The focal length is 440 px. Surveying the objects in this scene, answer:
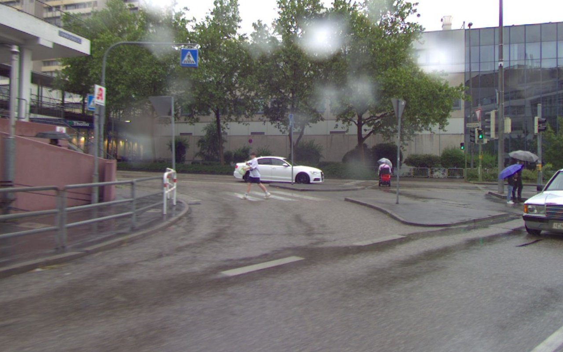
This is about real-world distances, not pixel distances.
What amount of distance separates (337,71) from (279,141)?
1844 cm

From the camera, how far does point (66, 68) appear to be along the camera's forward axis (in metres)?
40.3

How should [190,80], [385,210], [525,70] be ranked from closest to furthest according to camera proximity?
[385,210], [190,80], [525,70]

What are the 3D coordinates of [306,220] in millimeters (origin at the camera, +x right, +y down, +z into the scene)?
(602, 1028, 10842)

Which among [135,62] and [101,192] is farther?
[135,62]

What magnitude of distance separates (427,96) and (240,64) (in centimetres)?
1560

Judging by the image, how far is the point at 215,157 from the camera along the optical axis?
161 feet

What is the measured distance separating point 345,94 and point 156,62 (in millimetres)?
16298

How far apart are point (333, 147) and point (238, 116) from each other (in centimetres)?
1221

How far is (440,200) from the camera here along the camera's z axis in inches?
610

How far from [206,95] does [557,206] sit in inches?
1181

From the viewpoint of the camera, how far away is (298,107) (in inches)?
1483

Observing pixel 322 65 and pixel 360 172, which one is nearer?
pixel 360 172

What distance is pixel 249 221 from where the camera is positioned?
34.4 feet

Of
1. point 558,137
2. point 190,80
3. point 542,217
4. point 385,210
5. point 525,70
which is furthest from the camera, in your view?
point 525,70

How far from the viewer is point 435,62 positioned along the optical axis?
155ft

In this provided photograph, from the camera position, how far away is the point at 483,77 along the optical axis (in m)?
46.1

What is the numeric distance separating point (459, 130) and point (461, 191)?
29493 mm

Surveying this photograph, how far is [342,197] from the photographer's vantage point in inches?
617

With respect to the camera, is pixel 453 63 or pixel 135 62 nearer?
pixel 135 62

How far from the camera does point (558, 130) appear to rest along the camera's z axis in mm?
39401

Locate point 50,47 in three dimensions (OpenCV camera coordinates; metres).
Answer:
(-8.66, -4.60, 15.72)

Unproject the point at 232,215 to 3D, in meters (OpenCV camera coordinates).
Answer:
(-1.29, 0.99, 11.56)
